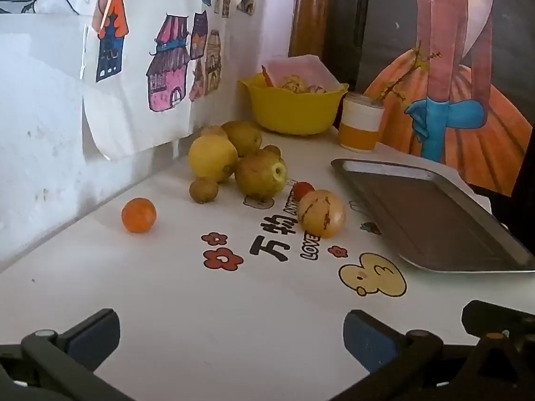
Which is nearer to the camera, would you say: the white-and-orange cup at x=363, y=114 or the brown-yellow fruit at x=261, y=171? The brown-yellow fruit
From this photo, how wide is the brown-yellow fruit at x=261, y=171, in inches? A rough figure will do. About 2 inches
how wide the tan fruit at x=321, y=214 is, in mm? About 45 millimeters
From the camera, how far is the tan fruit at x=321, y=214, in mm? About 304 millimeters
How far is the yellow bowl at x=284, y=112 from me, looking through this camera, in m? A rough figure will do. About 0.60 meters
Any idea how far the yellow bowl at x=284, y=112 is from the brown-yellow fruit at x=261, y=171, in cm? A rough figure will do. About 31 centimeters
